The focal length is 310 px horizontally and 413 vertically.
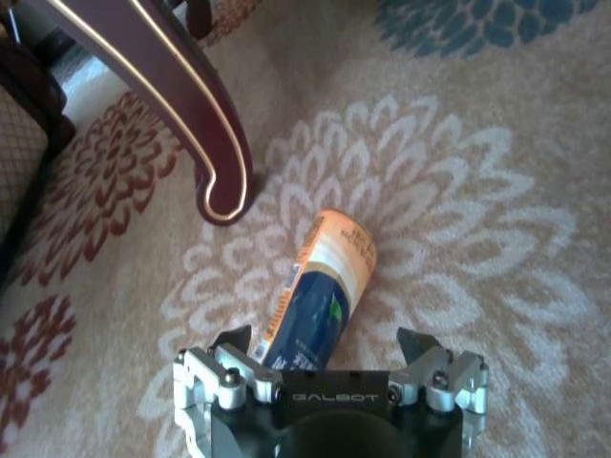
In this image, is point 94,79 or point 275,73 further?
point 94,79

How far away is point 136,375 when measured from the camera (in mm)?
360

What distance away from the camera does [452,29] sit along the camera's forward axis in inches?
17.36

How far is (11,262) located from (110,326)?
0.43 m

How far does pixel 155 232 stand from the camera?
495 mm

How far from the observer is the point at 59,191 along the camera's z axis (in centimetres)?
75.5

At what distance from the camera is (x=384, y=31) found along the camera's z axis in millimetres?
511

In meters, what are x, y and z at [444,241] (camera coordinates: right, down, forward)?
(0.124, 0.007, 0.286)

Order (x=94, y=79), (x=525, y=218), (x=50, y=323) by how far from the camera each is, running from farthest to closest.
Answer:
(x=94, y=79) → (x=50, y=323) → (x=525, y=218)

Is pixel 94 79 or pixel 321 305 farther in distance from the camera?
pixel 94 79

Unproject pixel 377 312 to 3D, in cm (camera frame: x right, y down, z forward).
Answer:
(6.0, 5.4, 27.9)

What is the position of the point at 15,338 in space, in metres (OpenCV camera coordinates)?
(-0.484, 0.132, 0.506)

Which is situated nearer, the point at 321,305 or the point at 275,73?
the point at 321,305

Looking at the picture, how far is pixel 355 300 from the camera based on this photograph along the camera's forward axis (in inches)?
10.28

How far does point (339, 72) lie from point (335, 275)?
0.34m

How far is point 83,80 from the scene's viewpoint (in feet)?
4.02

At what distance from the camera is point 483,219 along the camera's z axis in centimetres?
28.1

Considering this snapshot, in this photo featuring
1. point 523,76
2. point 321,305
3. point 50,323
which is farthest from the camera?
point 50,323

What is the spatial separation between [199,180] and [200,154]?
0.124ft

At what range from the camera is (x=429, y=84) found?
1.321ft

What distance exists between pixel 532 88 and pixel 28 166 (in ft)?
3.30

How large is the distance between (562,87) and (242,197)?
371 millimetres

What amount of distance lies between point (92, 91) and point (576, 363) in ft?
4.55
